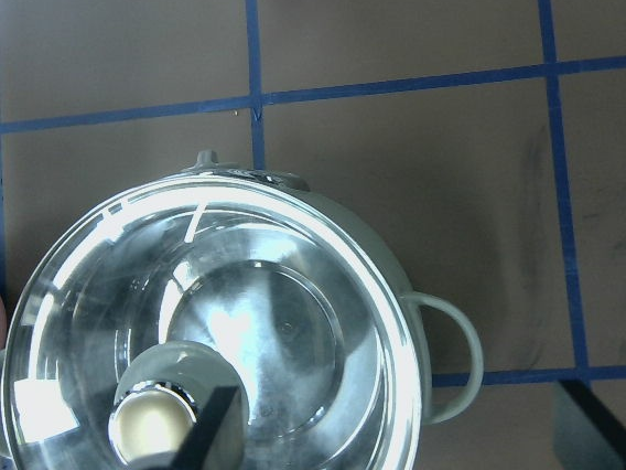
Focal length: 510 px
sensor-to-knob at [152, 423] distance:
221 millimeters
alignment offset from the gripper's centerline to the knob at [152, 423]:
left by 101 millimeters, down by 42 millimeters
